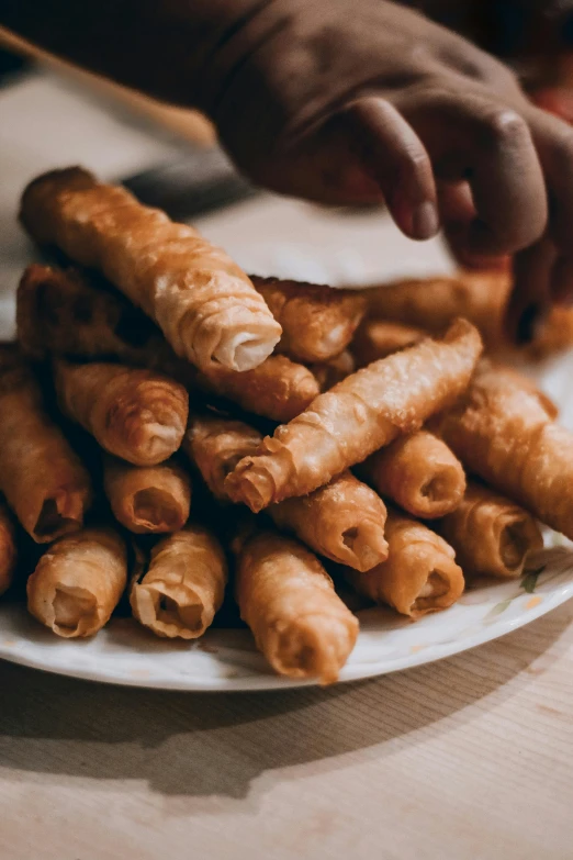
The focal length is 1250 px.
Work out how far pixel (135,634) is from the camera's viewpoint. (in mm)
355 mm
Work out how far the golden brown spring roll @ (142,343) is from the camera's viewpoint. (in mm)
402 mm
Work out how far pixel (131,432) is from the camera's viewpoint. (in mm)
363 mm
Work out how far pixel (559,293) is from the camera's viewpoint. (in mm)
497 mm
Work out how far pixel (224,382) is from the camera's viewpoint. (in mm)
390 mm
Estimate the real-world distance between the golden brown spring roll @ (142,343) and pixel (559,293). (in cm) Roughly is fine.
18 cm
